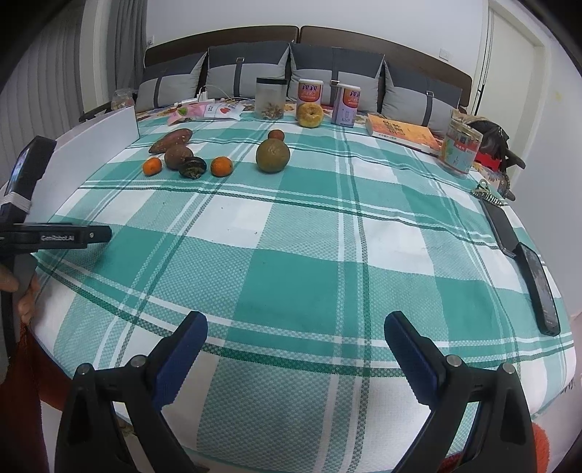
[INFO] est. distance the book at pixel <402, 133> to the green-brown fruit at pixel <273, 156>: 42.5 cm.
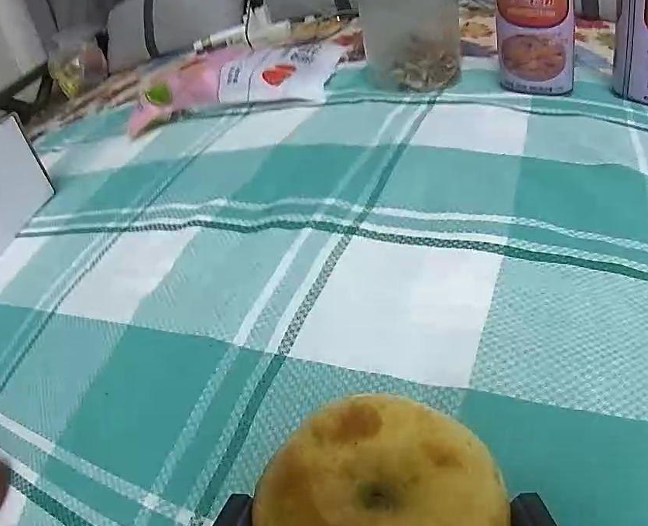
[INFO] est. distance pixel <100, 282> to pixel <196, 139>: 18.8 cm.
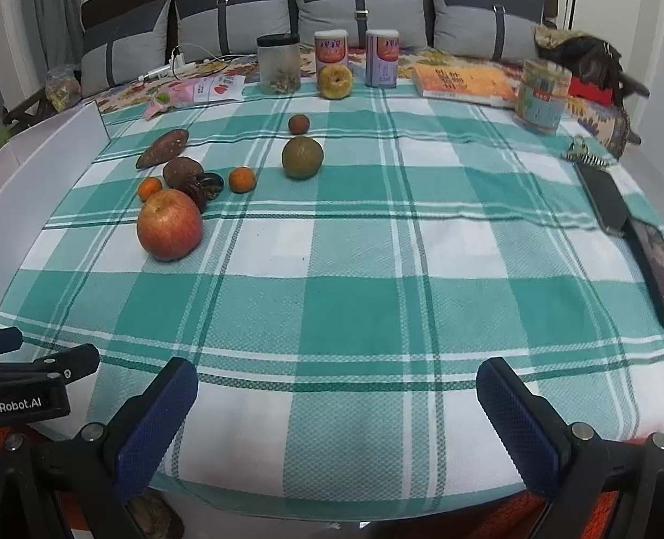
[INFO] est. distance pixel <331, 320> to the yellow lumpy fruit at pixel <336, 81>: 46.2 cm.
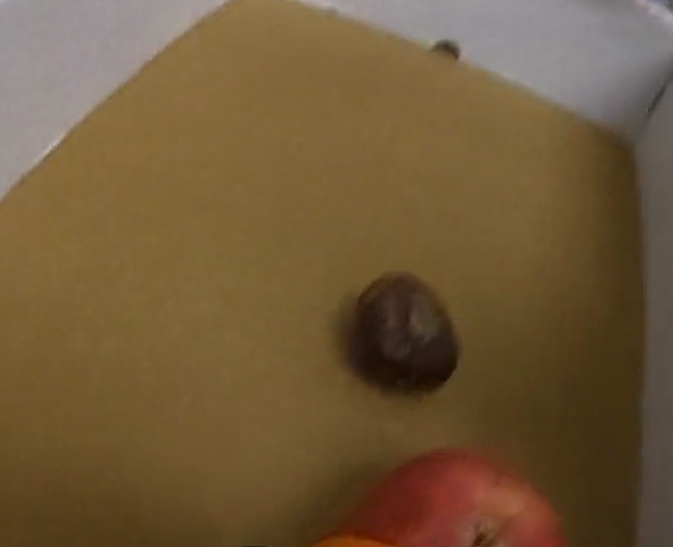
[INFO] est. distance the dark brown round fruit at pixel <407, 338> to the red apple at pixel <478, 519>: 8.1 cm.
